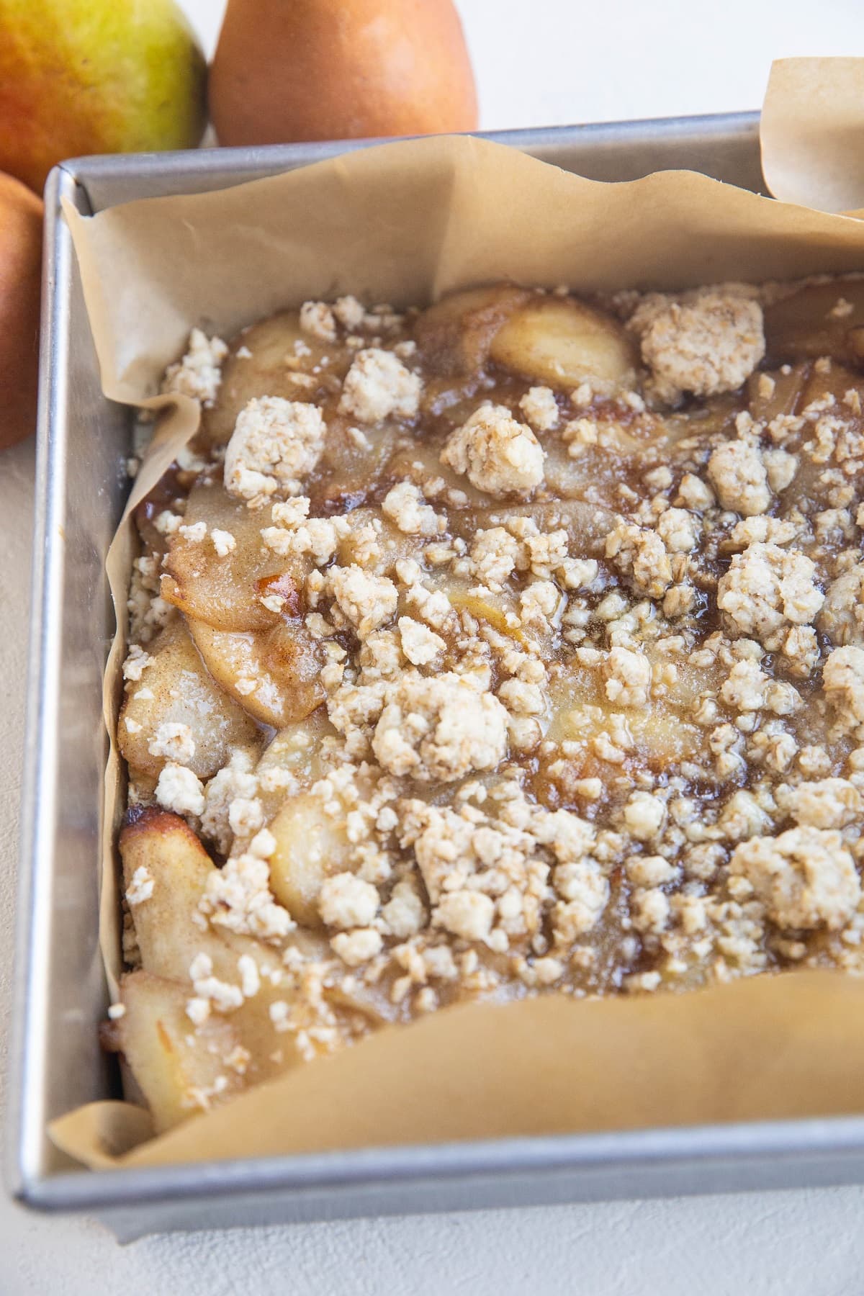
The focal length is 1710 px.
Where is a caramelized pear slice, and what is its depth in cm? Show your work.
Position in the image: (179, 705)
Edge pixels: (154, 641), (207, 777)
Apparent size = √((207 − 154)² + (777 − 641)²) = 146 px
Actual size ≈ 3.1 cm
Distance = focal length × actual size ÷ apparent size = 1710 × 3.1 ÷ 146 = 36.3 cm
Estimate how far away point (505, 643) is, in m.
0.36
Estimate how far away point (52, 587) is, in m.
0.35
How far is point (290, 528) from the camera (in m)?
0.37
